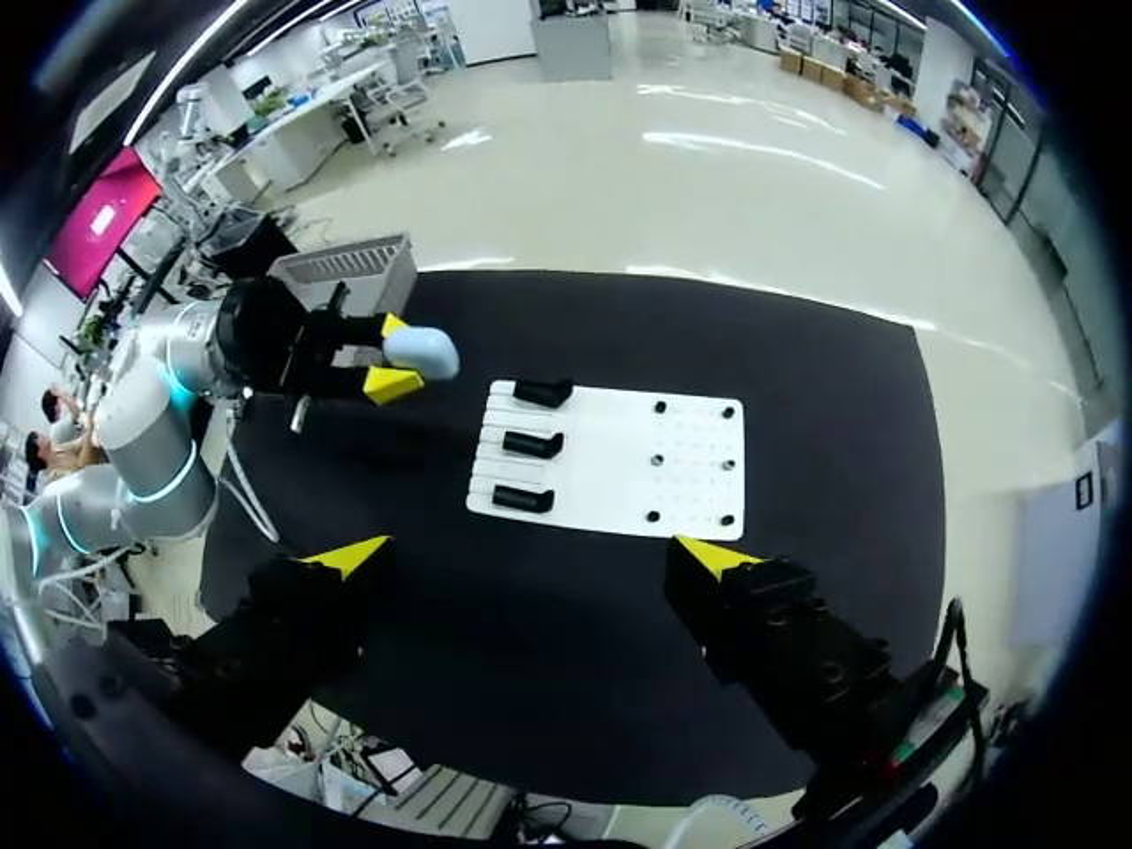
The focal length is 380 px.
Estimate the plate near (602, 444)'s real width, not how big it looks in the image. Answer: 6.2 inches
At what distance from the camera does the basket near (345, 273) appear? Answer: 22.3 inches
Estimate depth: the held case near (421, 354). Answer: 9.3 inches
